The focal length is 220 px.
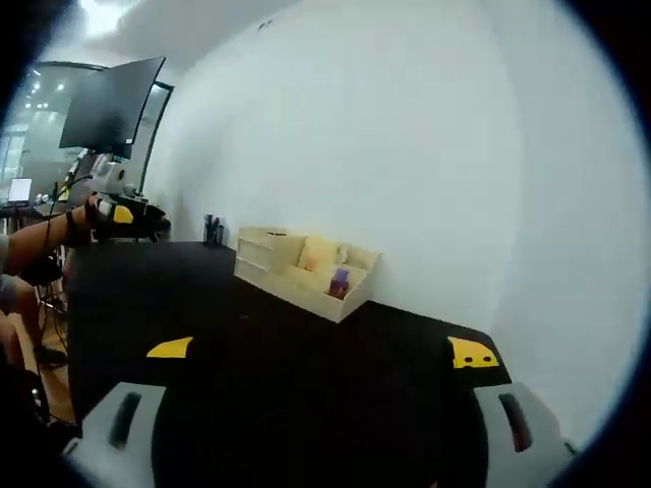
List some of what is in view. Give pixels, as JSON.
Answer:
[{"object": "dark monitor", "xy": [107, 102]}]

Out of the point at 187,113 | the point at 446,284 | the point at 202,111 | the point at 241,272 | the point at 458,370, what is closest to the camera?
the point at 458,370

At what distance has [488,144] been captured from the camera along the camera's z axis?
1.408 feet

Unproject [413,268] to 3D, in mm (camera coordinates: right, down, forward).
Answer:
(251, 70, 559)

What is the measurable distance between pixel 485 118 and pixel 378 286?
0.622m

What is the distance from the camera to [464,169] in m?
0.476

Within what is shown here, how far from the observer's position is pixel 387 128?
0.579 meters

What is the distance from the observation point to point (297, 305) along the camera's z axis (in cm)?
48.8

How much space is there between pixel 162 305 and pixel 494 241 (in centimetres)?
78.5

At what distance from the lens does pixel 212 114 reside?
1074 mm

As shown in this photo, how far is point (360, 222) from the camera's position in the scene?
63.3cm

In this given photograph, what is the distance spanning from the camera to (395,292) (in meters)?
0.585

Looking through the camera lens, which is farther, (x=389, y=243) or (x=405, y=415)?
(x=389, y=243)

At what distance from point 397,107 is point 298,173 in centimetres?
41.3

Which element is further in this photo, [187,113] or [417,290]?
[187,113]

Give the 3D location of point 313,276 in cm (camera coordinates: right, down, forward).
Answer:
(-2.3, 8.1, 54.0)

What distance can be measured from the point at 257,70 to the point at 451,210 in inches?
47.14

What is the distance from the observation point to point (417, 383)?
0.249 m
